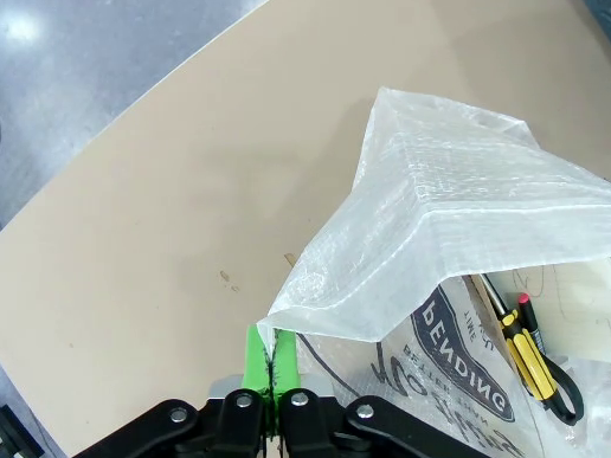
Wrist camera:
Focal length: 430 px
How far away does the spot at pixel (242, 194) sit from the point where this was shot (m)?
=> Roughly 0.346 metres from the viewpoint.
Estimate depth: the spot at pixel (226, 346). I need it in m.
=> Close to 0.364 metres.
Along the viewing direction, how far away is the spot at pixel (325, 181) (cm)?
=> Its depth is about 33.9 centimetres.
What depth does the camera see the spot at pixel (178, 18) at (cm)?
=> The spot at pixel (178, 18) sits about 116.7 centimetres away.
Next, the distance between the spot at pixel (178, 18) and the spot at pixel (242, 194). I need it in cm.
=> approx 108.0 centimetres
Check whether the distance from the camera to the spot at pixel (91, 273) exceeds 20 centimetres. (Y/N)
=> Y
